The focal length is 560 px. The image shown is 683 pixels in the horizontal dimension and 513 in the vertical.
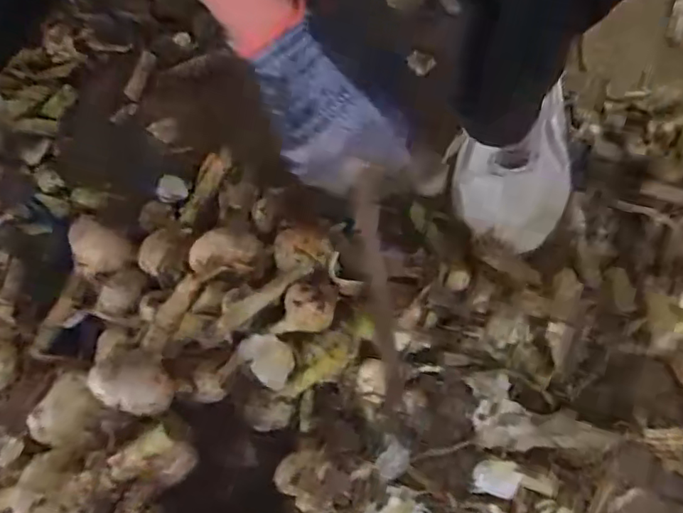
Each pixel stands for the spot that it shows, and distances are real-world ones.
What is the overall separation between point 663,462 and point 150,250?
434 millimetres

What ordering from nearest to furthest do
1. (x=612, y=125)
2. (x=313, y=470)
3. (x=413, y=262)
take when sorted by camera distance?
(x=313, y=470) < (x=413, y=262) < (x=612, y=125)

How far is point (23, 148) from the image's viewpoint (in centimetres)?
55.3

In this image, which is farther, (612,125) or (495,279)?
(612,125)

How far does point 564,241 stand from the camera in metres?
0.47

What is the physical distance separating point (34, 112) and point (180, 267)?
248 mm

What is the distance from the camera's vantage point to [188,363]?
16.85 inches

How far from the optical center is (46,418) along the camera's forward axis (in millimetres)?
411

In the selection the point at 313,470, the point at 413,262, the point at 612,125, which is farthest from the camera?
the point at 612,125

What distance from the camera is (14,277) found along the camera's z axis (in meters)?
0.50

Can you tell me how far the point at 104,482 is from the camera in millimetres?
360

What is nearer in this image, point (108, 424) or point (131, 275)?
point (108, 424)

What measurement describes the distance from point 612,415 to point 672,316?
0.304 ft

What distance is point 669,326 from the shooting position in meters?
0.43

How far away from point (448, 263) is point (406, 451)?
0.486ft

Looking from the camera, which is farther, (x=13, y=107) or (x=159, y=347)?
(x=13, y=107)

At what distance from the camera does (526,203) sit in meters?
0.46

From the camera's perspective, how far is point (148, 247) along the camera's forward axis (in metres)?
0.46

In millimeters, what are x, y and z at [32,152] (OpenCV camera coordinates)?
(-296, -99, 557)

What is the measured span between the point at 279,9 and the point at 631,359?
1.191 feet

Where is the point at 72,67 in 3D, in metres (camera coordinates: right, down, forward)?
(-0.268, -0.188, 0.581)

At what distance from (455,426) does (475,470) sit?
3.6cm

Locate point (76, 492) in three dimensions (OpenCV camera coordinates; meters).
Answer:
(-0.175, 0.157, 0.372)
